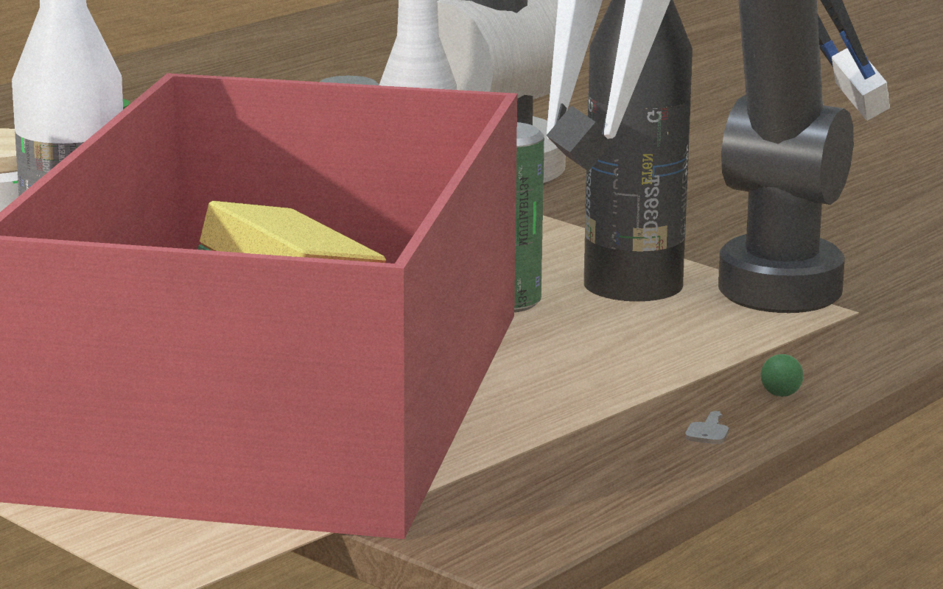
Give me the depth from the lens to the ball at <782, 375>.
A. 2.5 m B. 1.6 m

B.

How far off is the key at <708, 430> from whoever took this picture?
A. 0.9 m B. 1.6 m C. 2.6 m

B.

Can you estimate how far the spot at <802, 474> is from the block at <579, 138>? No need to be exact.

0.3 m

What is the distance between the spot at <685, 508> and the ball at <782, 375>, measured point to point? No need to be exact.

0.2 m

